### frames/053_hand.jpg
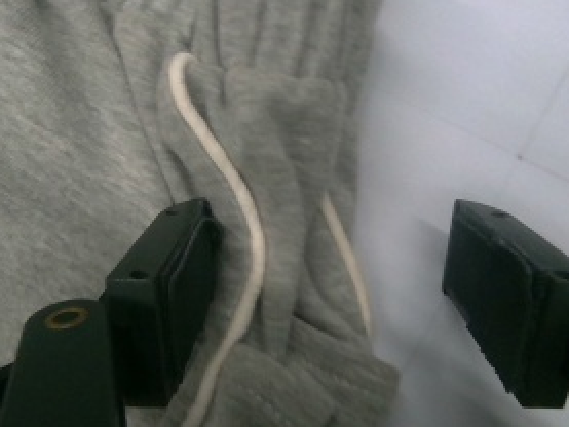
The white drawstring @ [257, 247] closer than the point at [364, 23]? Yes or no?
yes
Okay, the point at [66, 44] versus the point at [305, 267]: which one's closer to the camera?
the point at [305, 267]
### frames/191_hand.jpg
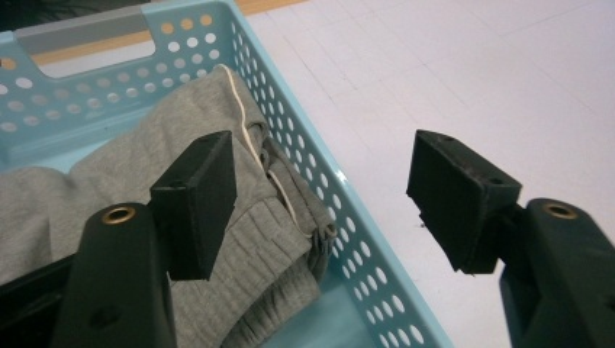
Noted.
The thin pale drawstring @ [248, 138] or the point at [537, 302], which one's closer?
the point at [537, 302]
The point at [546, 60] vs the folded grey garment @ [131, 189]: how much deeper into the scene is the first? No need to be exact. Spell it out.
six inches
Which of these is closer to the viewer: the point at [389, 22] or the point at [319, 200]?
the point at [319, 200]
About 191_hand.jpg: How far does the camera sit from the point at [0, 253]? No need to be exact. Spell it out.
six inches
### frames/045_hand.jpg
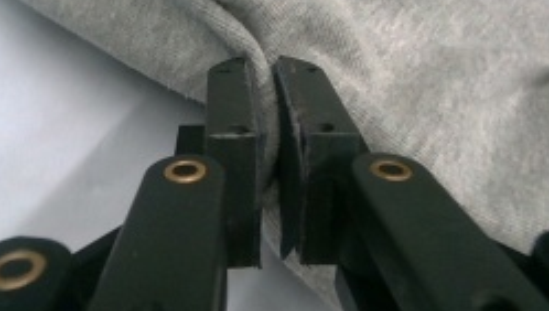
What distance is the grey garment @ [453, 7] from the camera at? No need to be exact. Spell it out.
six inches
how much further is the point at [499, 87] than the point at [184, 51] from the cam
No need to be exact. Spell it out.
two inches
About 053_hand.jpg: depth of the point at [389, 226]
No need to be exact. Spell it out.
four inches
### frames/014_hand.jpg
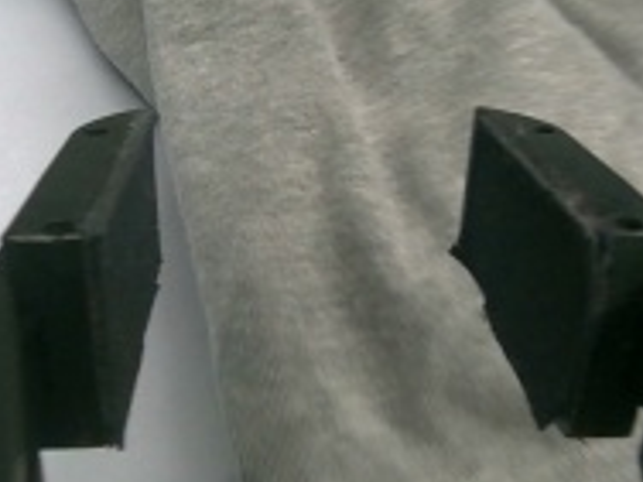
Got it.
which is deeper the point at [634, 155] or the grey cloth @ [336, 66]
the point at [634, 155]
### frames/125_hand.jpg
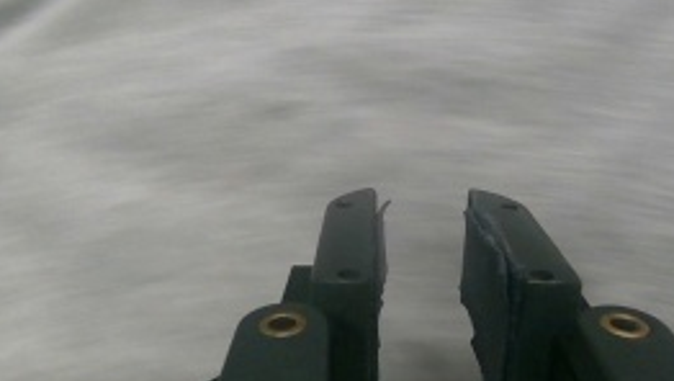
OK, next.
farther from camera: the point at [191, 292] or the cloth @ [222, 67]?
the cloth @ [222, 67]
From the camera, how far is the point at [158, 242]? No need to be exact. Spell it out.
six inches
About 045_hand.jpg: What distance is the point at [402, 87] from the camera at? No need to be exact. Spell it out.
six inches
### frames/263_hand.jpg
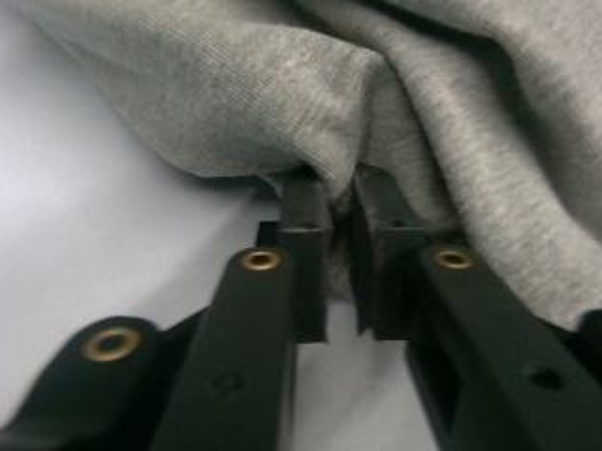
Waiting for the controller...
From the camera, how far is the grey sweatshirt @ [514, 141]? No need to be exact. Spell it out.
four inches
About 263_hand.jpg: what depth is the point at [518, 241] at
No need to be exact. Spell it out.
four inches
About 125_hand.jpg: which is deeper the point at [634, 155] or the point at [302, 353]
the point at [634, 155]
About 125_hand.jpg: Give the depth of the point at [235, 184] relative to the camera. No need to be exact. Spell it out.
six inches
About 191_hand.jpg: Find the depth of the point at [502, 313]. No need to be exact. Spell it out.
nine inches
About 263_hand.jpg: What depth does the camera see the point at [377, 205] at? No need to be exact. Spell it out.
four inches
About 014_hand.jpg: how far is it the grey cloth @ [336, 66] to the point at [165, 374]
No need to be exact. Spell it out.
three inches
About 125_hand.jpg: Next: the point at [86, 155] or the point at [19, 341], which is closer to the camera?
the point at [19, 341]
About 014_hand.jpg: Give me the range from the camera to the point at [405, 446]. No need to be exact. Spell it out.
six inches
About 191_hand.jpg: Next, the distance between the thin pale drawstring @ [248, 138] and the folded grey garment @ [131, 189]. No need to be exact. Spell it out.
three inches
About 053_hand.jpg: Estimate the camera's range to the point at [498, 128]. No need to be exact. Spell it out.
four inches
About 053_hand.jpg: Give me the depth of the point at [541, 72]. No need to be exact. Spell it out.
five inches
